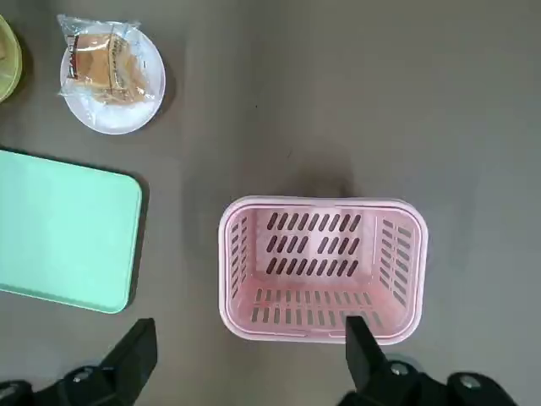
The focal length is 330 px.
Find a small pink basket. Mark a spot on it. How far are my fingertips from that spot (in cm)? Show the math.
Where the fingertips would meet: pixel (253, 319), depth ≈ 15.6 cm
Small pink basket: pixel (307, 262), depth ≈ 59.3 cm
Forward = object depth - fingertip depth = 59.3 - 15.6 = 43.7 cm
Right of the fingertips ≈ 7.3 cm
Down from the fingertips ≈ 5.0 cm
Total distance = sqrt(forward^2 + right^2 + down^2) = sqrt(43.7^2 + 7.3^2 + 5.0^2) = 44.6 cm
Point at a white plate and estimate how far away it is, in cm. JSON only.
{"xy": [106, 118], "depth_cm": 57.4}
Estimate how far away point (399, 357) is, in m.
0.604
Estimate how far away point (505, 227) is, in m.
0.563
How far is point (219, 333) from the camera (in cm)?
61.9
